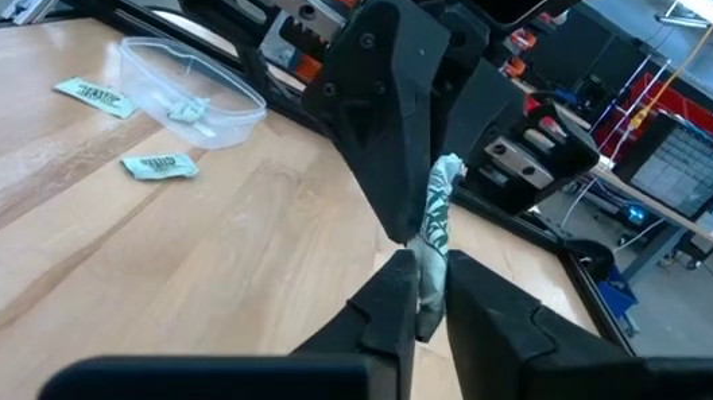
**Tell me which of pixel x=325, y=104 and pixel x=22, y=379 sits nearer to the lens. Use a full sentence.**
Weighing pixel x=325, y=104 against pixel x=22, y=379 for camera distance, the nearer is pixel x=325, y=104.

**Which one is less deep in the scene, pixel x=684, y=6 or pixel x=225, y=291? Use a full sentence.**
In the comparison between pixel x=684, y=6 and pixel x=225, y=291, the closer to the camera is pixel x=225, y=291.

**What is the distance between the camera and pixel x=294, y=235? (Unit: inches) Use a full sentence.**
Measured from the camera, pixel x=294, y=235 is 15.3 in away.

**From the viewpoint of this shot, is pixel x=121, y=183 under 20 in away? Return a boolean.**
True

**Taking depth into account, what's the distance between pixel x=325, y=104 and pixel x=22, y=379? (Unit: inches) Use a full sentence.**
The real-world distance between pixel x=325, y=104 and pixel x=22, y=379 is approximately 7.3 in.

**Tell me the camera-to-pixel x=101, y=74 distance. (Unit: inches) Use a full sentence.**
From the viewpoint of this photo, pixel x=101, y=74 is 18.1 in away.

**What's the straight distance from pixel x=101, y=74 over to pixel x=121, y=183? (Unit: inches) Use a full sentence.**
The segment joining pixel x=101, y=74 and pixel x=121, y=183 has a length of 7.3 in.

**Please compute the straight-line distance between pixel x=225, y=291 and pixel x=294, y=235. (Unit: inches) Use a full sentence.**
The real-world distance between pixel x=225, y=291 and pixel x=294, y=235 is approximately 3.9 in.

